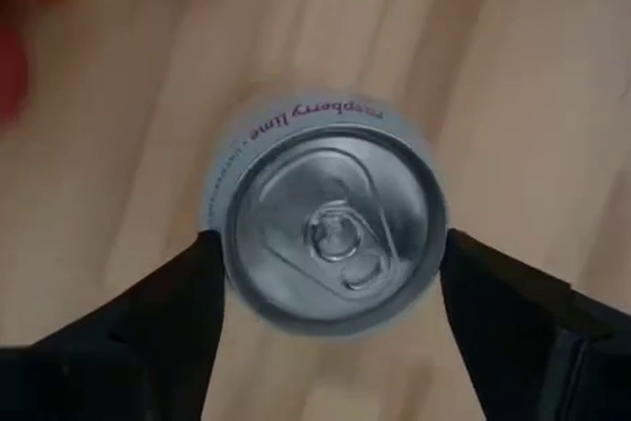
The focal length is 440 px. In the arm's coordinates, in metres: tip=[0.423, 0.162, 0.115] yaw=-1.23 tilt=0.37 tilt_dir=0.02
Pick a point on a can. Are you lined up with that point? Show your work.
Can: pixel (325, 211)
Spot straight below the gripper: (325, 256)
Error right in the picture ≈ 0.000 m
Error up in the picture ≈ 0.012 m
Picture right, in the arm's axes = (cos(yaw), sin(yaw)) = (cos(-1.23), sin(-1.23)) = (0.334, -0.942)
Picture up, in the arm's axes = (-sin(yaw), cos(yaw)) = (0.942, 0.334)
Move = error right × picture right + error up × picture up = 0.000 × (0.334, -0.942) + 0.012 × (0.942, 0.334) = (0.011, 0.004) m
Target = tip + move = (0.423, 0.162) + (0.011, 0.004) = (0.434, 0.166) m
Length of the move = √(0.011² + 0.004²) = 0.012 m
Lined up (within 0.02 m)? 0.012 < 0.02, so yes
